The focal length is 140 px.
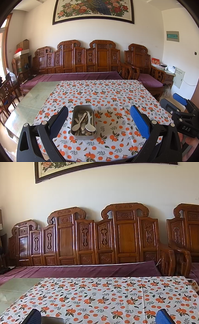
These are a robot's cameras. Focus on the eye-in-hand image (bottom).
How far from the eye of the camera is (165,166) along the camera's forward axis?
4.446 ft

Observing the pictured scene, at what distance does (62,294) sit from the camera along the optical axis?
717mm

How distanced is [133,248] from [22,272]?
4.358 feet

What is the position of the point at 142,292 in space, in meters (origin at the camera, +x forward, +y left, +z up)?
(0.657, -0.222, -0.245)

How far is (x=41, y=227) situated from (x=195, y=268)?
189.3cm

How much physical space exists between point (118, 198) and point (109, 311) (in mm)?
1299

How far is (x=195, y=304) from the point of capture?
484mm

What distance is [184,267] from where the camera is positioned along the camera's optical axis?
89.6 centimetres

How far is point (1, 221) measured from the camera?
1951 millimetres

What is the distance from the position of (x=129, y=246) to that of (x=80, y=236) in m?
0.573

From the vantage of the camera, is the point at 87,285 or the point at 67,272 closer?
the point at 87,285

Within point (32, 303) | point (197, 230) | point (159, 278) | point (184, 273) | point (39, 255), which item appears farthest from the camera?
point (39, 255)

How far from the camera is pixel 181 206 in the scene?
1.352 metres

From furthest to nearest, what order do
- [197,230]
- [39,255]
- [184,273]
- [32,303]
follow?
[39,255] > [197,230] > [184,273] > [32,303]

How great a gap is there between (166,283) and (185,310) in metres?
0.270

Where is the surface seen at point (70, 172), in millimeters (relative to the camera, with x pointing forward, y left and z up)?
(1603, 352, 913)

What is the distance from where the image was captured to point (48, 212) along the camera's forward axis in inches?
69.54

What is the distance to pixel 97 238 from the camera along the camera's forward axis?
5.181ft

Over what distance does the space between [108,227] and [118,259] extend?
370 mm

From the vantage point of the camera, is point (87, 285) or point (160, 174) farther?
point (160, 174)

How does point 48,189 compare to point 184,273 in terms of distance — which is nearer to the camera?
point 184,273

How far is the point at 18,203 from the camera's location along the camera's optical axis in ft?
6.075

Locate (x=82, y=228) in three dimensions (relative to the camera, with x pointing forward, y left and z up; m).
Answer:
(1.632, 0.201, 0.169)
